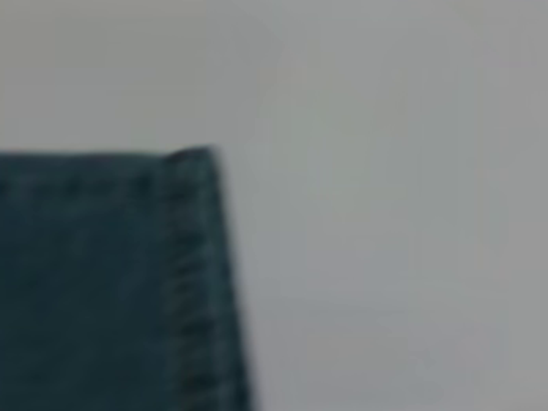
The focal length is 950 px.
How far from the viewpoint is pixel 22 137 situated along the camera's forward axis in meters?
0.388

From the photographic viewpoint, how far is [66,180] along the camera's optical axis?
1.217 ft

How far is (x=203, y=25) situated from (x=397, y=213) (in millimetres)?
132

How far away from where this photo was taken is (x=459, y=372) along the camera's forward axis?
323 mm

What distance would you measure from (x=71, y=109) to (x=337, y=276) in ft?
0.442

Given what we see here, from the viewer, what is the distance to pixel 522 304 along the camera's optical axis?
13.30 inches

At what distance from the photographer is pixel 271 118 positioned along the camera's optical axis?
393 mm

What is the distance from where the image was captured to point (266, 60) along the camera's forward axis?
1.358 ft

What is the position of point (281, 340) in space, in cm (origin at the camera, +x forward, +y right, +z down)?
(33.0, 0.3, 4.6)

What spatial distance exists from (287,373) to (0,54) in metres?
0.197

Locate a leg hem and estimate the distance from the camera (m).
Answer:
[189,303], 0.336 m

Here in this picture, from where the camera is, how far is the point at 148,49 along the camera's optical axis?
0.418 meters

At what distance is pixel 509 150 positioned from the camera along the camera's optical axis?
1.251 feet

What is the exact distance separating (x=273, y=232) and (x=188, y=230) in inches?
1.24

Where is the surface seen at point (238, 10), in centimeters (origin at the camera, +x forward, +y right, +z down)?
(43.5, -1.6, -9.0)
